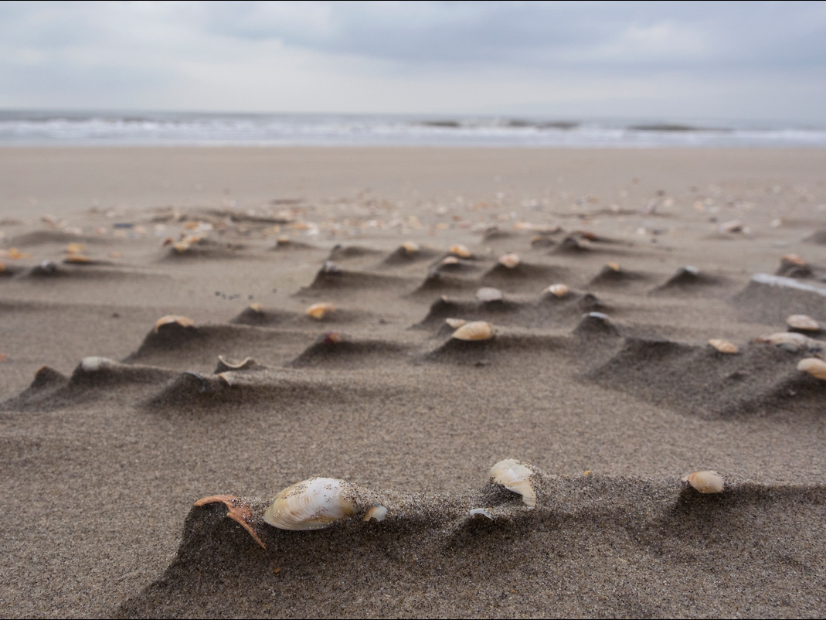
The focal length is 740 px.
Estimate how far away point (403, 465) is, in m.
0.375
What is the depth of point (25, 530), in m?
0.342
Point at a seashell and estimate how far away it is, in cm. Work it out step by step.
Pixel: (311, 505)
Endpoints: (263, 516), (348, 499)
Size in the image = √((348 − 263)² + (516 − 499)²) = 87 px
True size ≈ 3.5 cm
Depth = focal length × true size ÷ size in the image = 740 × 3.5 ÷ 87 = 29.8 cm
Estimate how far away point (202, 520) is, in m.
0.303
